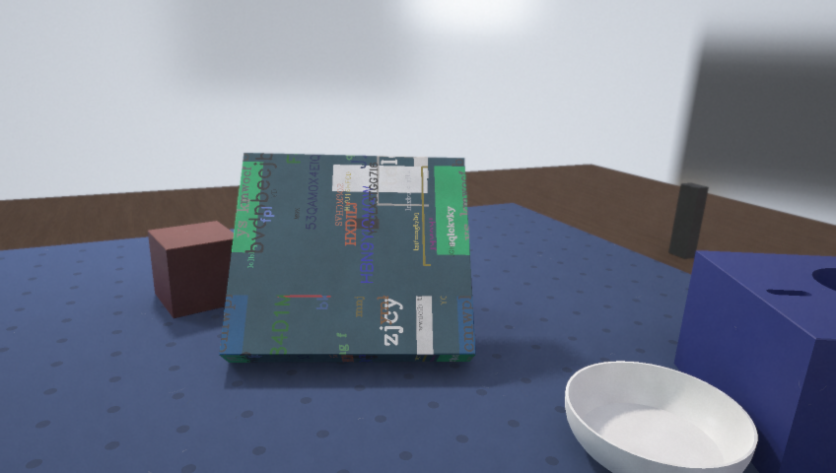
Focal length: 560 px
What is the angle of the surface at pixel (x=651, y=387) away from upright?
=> 25°
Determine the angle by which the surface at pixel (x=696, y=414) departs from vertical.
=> 38°
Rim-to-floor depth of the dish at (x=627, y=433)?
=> 20 mm
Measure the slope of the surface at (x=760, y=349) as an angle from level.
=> 90°
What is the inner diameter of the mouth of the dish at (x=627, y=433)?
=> 80 mm
